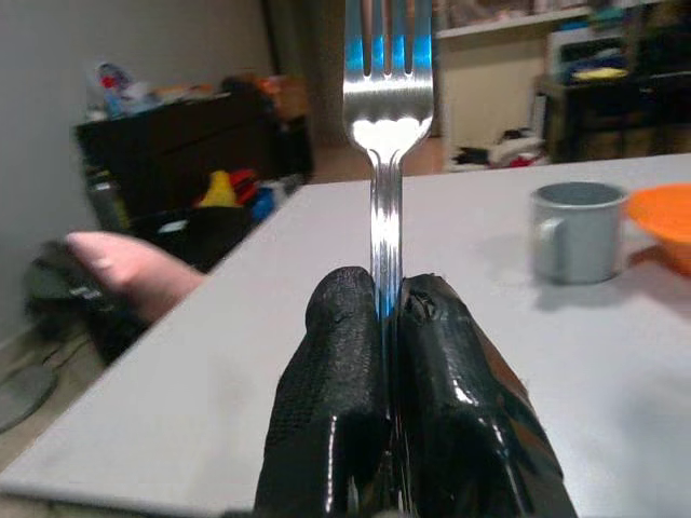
Q1. how about the surface at 628,282, is it farther than 760 millimeters from the camera
Return a boolean.
A1. false

Q2. how about the surface at 389,289, is it farther than 200 millimeters from the camera
Return a boolean.
A2. false

Q3. how about the surface at 650,442, is it farther than 180 millimeters from the camera
Return a boolean.
A3. true

Q4. how about the surface at 217,473, is it farther than 400 millimeters from the camera
Return a boolean.
A4. false

Q5. how about the surface at 192,299, is it farther than 800 millimeters from the camera
Return a boolean.
A5. false

